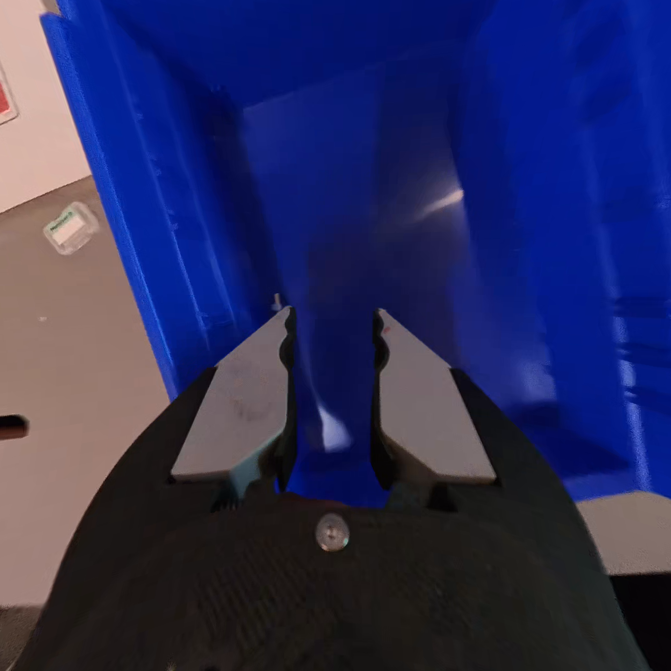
The vector from the blue plastic bin at [363, 181] to the grey table at [72, 345] has a length of 24.8 centimetres.
From the viewpoint of this photo, the blue plastic bin at [363, 181] is 19.0 centimetres away.
Of the pair the grey table at [72, 345] and the spot at [568, 294], the one farther out is the grey table at [72, 345].
The depth of the spot at [95, 179] is 9.8 centimetres.
The nearer to the camera, of the spot at [503, 438] and the spot at [134, 357], is the spot at [503, 438].
A straight line from the spot at [470, 311] to the spot at [503, 438] would be 14.2 centimetres long.
The depth of the spot at [362, 430] is 21.3 centimetres.
The distance between the lens and the spot at [470, 311] is 19.6 centimetres.
